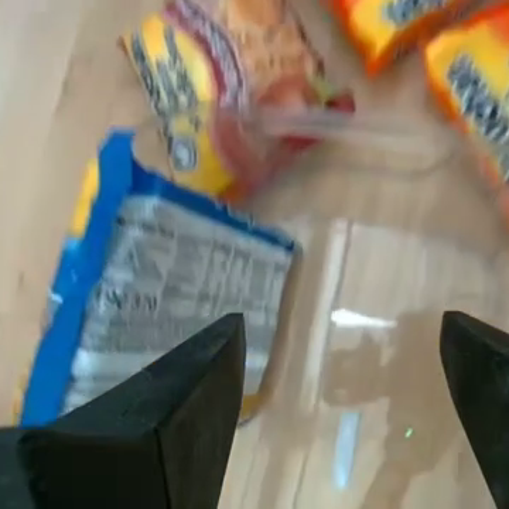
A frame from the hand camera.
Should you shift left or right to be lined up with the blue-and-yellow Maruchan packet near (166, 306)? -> left
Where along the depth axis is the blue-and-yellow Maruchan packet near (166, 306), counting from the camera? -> 167 millimetres
